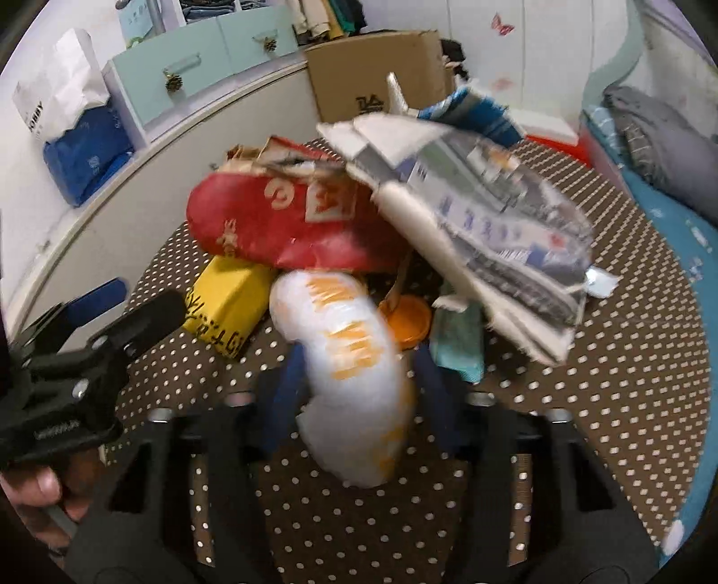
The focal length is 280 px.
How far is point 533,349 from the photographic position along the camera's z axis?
9.6 cm

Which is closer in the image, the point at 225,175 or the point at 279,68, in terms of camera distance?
the point at 225,175

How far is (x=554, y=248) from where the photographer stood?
0.11 metres

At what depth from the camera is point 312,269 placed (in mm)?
151

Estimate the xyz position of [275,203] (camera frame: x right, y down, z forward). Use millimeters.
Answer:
(-46, -40, 143)

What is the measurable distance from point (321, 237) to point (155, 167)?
58.9 centimetres

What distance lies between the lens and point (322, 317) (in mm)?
119

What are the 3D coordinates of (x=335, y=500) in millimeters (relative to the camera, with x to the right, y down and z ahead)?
(-12, 109, 102)

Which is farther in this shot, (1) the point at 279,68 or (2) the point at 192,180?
(1) the point at 279,68

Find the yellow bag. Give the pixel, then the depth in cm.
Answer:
(225, 306), 14.3 cm

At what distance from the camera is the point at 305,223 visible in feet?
0.50

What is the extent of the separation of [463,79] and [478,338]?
140.9cm

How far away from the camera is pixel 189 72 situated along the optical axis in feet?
1.66

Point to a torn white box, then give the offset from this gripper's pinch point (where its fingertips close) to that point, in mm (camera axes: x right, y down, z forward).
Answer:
(485,225), offset (58, -61, -10)

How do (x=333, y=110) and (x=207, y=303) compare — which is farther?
(x=333, y=110)

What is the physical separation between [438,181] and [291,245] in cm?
8.5

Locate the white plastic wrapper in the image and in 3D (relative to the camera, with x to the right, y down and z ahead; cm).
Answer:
(355, 369), at (-0.2, 3.5, 10.2)

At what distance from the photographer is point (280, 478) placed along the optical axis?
0.11 m

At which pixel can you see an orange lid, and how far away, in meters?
[406, 324], 0.150 meters

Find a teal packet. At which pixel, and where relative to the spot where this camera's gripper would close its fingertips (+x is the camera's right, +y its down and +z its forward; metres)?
[462, 342], offset (0.053, -0.002, 0.007)

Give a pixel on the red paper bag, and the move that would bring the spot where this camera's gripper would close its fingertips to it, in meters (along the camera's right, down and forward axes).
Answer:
[287,216], offset (-0.041, -0.070, 0.018)

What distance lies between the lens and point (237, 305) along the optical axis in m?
0.15

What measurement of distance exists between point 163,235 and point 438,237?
664 mm
